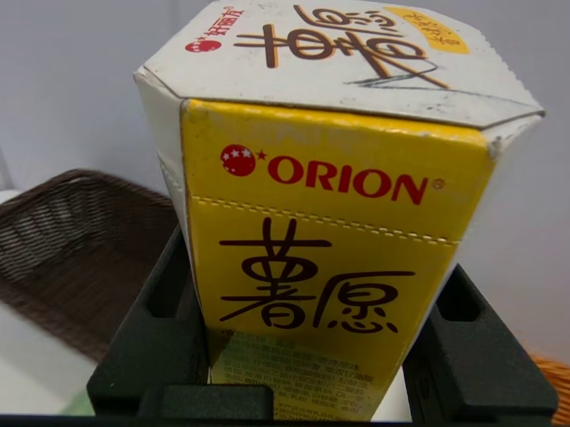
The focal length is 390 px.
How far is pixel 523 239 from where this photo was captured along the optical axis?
0.355 m

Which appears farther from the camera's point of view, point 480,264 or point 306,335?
point 480,264

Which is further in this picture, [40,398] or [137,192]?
[137,192]

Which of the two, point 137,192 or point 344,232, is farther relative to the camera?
point 137,192

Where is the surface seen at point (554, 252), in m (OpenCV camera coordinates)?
(0.236, 0.035, 0.350)

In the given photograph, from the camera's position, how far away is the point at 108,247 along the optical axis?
0.516 m

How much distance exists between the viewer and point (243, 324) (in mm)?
83

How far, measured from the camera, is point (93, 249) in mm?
511

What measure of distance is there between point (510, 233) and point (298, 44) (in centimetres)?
35.3

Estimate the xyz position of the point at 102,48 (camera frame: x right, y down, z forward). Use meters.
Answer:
(-0.211, -0.191, 0.432)

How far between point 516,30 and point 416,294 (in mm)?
300

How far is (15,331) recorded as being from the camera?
1.354 ft

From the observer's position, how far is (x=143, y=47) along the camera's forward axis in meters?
0.414

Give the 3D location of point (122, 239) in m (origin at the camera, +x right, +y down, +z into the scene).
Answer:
(-0.218, 0.035, 0.503)

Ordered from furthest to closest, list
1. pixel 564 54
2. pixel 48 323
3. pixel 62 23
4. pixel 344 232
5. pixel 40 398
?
pixel 62 23, pixel 40 398, pixel 48 323, pixel 564 54, pixel 344 232

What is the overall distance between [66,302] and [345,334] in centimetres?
45.5

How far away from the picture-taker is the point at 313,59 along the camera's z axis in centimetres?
6.6

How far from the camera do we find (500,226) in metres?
0.359

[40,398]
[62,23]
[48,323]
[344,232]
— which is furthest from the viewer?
[62,23]

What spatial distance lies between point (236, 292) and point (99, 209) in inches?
19.09

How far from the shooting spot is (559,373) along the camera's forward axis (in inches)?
14.29

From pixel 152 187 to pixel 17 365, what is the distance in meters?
0.247

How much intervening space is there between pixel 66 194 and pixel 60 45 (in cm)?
18.1
